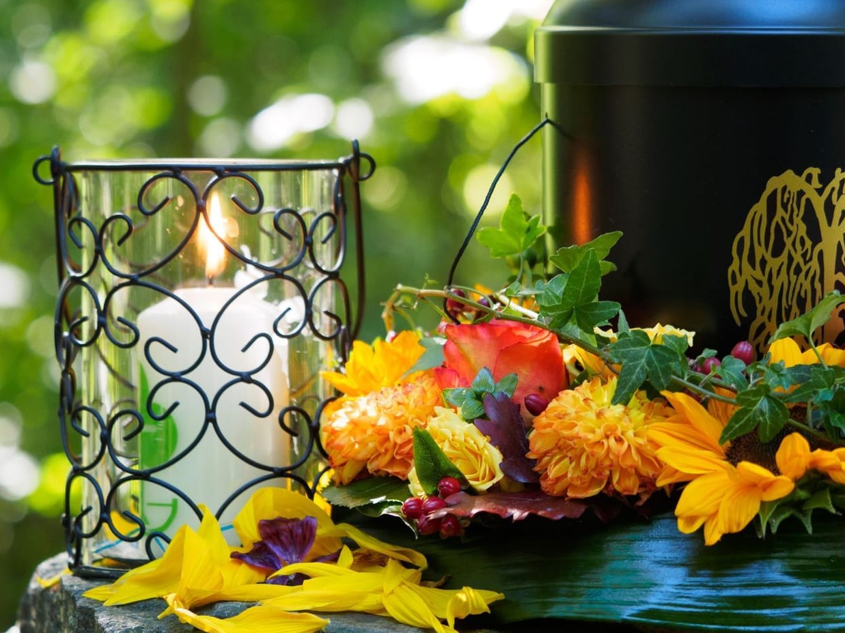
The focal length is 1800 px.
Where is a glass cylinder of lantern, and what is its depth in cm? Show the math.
Location: (193, 336)
Edge pixels: (115, 573), (252, 163)
Apparent span = √((252 - 115)² + (573 - 163)²) = 432 px
Physical span ≈ 18.5 cm
Distance = focal length × physical span / apparent span = 1800 × 18.5 / 432 = 77.1 cm
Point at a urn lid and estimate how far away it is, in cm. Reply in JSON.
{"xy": [779, 24], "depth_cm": 71.6}
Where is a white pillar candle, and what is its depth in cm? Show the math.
Location: (209, 376)
Edge pixels: (193, 526), (214, 200)
Apparent span = √((214 - 193)² + (526 - 200)²) = 327 px
Physical span ≈ 13.8 cm
Distance = focal length × physical span / apparent span = 1800 × 13.8 / 327 = 76.0 cm
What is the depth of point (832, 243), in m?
0.737
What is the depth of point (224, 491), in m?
0.766
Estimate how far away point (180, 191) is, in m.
0.776
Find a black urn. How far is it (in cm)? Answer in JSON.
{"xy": [779, 130], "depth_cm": 72.9}
